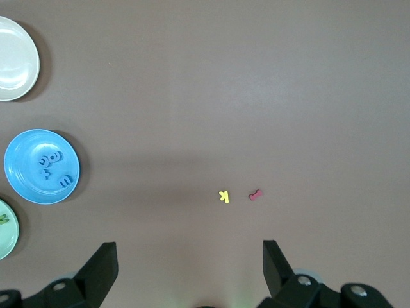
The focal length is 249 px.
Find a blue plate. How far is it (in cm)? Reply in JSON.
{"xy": [29, 186], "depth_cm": 65.7}
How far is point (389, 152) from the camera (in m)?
0.62
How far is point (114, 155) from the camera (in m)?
0.65
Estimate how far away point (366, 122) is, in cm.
61.3
